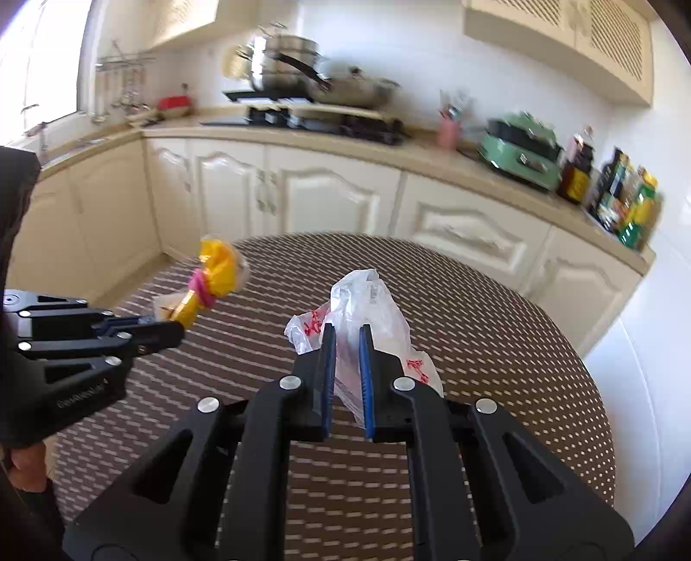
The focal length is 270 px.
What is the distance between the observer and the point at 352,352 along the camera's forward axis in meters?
0.122

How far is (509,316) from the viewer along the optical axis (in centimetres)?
28.3

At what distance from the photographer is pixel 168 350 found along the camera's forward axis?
0.186 metres

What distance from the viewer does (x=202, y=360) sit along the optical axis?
188 millimetres

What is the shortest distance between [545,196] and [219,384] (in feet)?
2.648

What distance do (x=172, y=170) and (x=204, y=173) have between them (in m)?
0.247

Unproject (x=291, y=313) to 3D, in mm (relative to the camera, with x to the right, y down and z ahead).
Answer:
(-53, 45, 248)

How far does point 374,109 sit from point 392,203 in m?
0.401

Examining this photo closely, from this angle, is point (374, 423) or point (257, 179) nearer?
point (374, 423)

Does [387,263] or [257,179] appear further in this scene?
[257,179]

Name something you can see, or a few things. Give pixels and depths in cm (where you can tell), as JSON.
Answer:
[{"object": "pale countertop", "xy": [432, 159], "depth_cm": 59.4}, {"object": "clear plastic bag", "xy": [372, 302]}, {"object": "green tabletop cooker", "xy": [522, 156], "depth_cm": 55.2}]

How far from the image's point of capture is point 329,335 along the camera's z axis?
0.109 meters

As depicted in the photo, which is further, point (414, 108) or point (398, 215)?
point (414, 108)

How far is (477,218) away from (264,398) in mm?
639

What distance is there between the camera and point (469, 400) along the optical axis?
187mm

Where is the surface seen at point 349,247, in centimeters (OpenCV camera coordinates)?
(0.3, -2.4, 35.9)

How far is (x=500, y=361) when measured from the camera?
0.224 m

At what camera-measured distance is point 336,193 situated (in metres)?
0.705
